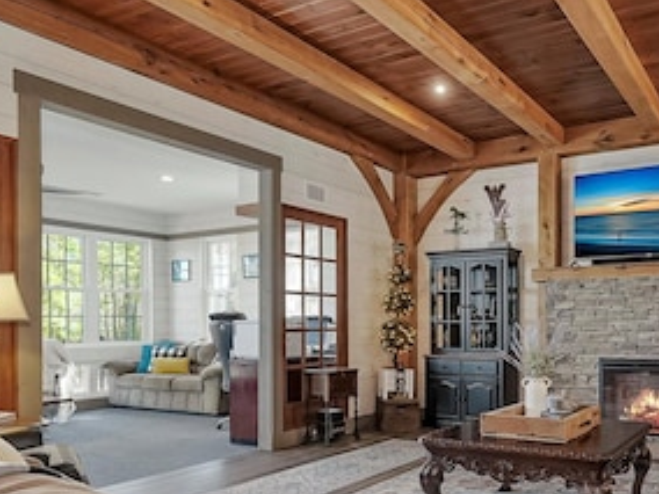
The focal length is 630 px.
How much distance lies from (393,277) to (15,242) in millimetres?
3376

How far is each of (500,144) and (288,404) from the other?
309 centimetres

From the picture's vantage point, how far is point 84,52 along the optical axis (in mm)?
4353

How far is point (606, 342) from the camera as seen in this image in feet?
16.5

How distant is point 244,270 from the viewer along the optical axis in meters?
9.56

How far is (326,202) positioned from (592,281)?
2.52 m

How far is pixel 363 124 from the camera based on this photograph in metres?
5.91

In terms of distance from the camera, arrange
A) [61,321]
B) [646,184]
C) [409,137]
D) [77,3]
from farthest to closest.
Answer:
1. [61,321]
2. [409,137]
3. [646,184]
4. [77,3]

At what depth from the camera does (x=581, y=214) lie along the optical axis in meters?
5.37

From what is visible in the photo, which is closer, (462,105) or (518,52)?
(518,52)

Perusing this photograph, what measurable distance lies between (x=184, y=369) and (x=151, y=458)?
300 centimetres

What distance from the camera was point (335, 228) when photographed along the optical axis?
19.9 feet

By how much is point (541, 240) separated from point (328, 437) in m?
2.61

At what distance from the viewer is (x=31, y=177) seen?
163 inches

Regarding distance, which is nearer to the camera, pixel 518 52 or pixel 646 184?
pixel 518 52

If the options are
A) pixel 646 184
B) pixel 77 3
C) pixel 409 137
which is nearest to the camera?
pixel 77 3

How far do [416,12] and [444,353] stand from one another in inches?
139

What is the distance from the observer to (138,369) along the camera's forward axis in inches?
355

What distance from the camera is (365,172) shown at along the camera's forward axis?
6.36 meters

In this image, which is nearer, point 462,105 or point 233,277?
point 462,105

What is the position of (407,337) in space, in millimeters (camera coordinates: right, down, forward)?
(801, 914, 6218)

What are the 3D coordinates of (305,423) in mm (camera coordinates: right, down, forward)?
(-180, 1554, 5544)

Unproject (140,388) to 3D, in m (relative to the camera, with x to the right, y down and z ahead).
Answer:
(-2.21, 1.79, 8.36)
